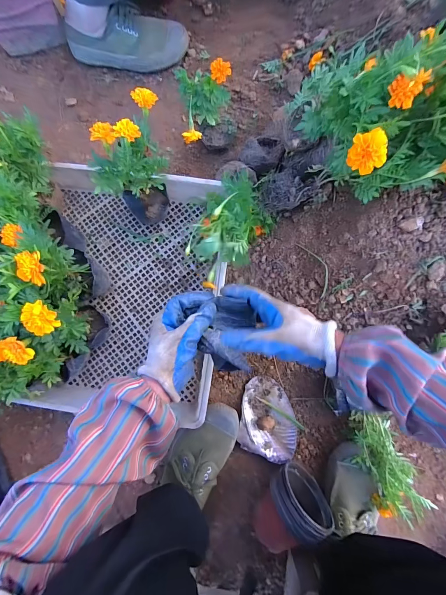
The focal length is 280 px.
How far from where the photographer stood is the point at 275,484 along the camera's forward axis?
43.6 cm

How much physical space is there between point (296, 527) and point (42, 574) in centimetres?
32.1

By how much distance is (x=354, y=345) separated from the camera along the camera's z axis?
0.906 ft

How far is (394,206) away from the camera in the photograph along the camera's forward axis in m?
0.42

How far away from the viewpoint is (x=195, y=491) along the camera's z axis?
43.2 centimetres

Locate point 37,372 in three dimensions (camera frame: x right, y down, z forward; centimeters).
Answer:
(-25.8, 10.4, 38.6)

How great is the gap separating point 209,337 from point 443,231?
0.41m

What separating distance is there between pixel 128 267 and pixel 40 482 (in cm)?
34.9

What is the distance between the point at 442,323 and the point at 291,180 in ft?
1.14

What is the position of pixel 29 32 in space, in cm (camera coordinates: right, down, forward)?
(-36.8, -50.3, 52.7)

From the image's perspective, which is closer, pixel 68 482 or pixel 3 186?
pixel 68 482

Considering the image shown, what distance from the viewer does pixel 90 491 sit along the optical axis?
27.5cm

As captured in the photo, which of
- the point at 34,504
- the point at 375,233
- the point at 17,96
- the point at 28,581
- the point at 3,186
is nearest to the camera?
the point at 28,581

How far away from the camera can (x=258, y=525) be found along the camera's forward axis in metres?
0.44

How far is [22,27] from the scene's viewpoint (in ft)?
1.68

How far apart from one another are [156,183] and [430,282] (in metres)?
0.47

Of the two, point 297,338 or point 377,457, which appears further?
point 377,457

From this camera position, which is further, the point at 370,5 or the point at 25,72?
the point at 25,72

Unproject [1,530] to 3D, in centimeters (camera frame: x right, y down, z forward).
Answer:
(-19.1, 20.1, 24.0)

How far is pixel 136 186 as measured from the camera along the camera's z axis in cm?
41.9

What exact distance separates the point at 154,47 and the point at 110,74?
11.0 cm

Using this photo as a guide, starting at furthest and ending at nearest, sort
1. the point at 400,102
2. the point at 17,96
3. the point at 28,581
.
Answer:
the point at 17,96, the point at 400,102, the point at 28,581

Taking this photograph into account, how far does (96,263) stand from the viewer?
1.719 ft
